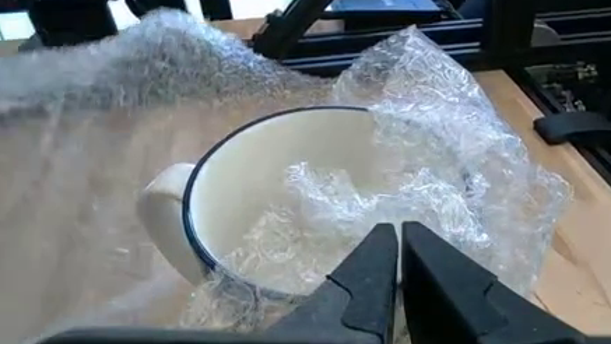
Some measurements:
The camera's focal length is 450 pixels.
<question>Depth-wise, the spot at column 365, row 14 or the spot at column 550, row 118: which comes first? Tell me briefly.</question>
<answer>Closer: the spot at column 550, row 118</answer>
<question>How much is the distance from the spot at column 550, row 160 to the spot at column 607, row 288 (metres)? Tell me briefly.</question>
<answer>Looks like 0.109 meters.</answer>
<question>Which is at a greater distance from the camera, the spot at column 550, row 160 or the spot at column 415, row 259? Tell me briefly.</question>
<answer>The spot at column 550, row 160 is the more distant one.</answer>
